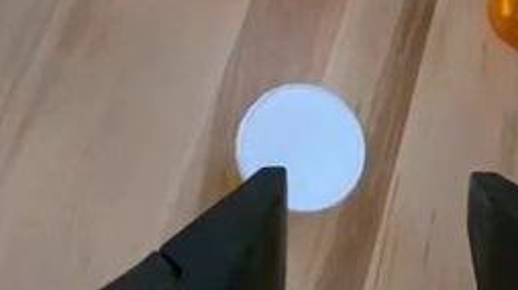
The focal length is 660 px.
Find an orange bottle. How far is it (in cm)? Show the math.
Location: (304, 146)
Edge pixels: (248, 108), (358, 182)
Size in pixels = √((358 - 248)² + (182 - 108)²) = 133 px
True size ≈ 4.6 cm
Distance = focal length · true size / size in pixels = 660 · 4.6 / 133 = 22.8 cm
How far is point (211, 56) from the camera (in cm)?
29.8
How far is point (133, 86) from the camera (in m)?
0.285
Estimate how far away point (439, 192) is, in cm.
30.8
